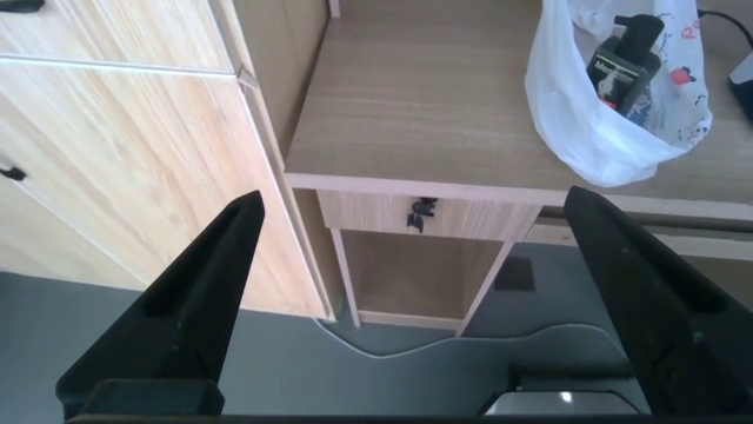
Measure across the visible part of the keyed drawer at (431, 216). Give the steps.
Actual size ≈ 27.4 cm
Edge pixels: (323, 210), (530, 223)
Size in pixels = sqrt((530 - 323)^2 + (223 - 210)^2) = 207 px
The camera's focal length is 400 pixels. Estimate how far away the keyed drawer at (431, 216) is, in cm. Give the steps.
Distance from the camera = focal length * actual size / size in pixels = 400 * 27.4 / 207 = 52.9 cm
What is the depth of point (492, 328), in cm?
104.5
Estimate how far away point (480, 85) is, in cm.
52.5
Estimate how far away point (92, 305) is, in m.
1.14
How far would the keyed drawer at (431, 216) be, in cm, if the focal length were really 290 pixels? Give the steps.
Distance from the camera = focal length * actual size / size in pixels = 290 * 27.4 / 207 = 38.4 cm
